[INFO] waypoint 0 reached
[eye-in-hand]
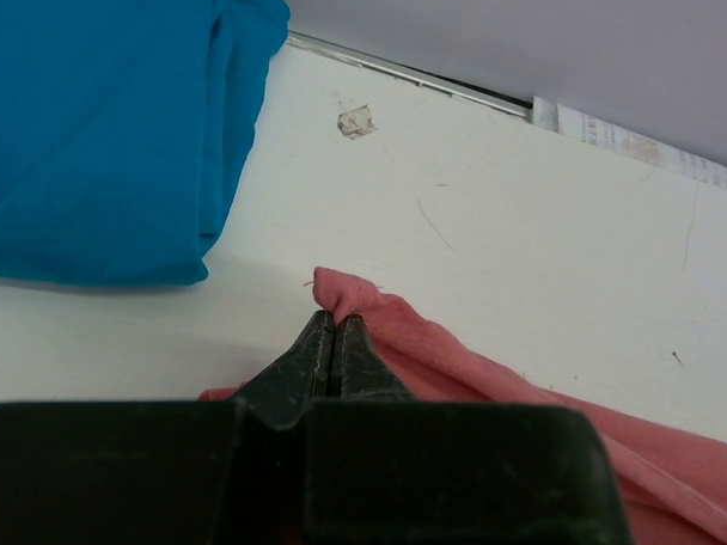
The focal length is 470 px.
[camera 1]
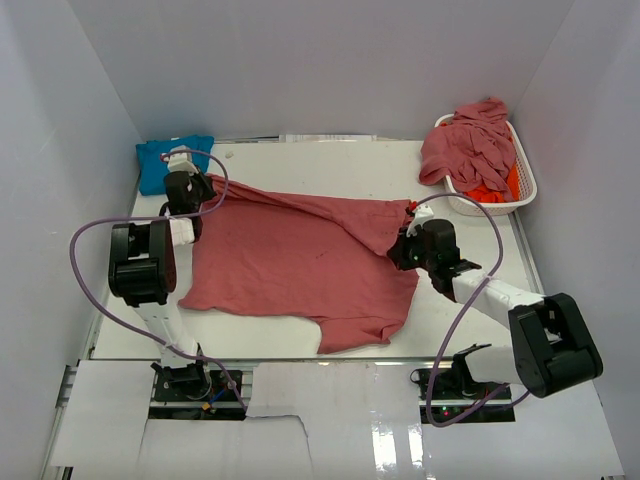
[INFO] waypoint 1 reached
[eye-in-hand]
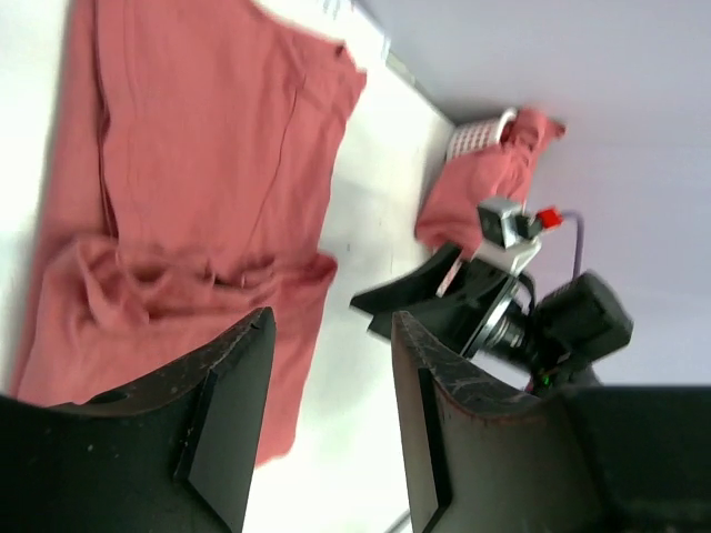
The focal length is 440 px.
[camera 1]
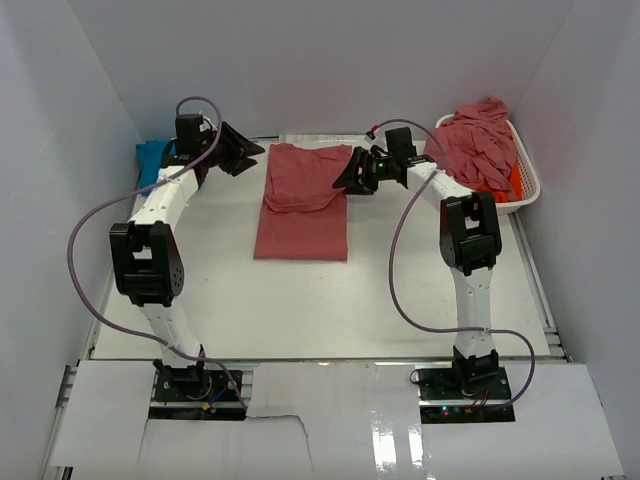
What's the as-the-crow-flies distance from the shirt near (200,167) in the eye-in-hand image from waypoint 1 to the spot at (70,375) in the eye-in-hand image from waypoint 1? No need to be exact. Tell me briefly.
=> They're about 16 cm apart.
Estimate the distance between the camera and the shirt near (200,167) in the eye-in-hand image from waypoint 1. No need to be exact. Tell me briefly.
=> 31 cm from the camera.
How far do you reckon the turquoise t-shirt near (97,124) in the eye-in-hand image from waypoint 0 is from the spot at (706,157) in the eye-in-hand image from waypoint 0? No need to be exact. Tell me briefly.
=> Just about 51 cm.
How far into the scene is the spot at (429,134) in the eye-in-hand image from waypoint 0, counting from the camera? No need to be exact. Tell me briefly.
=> Depth: 33 cm.
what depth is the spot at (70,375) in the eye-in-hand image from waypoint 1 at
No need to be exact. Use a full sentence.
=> The spot at (70,375) in the eye-in-hand image from waypoint 1 sits about 27 cm away.
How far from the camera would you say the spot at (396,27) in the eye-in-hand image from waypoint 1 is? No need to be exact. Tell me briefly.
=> Maybe 48 cm.
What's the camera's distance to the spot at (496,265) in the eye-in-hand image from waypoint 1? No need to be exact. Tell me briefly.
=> Its depth is about 38 cm.
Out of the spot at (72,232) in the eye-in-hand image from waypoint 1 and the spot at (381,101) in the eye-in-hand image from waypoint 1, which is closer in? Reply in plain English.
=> The spot at (72,232) in the eye-in-hand image from waypoint 1, it seems.
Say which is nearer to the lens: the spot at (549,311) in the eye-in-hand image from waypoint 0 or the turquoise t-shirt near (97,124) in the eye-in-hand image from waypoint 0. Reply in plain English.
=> The turquoise t-shirt near (97,124) in the eye-in-hand image from waypoint 0.
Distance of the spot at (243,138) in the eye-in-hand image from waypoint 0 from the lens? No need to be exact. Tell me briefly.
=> The depth is 26 cm.
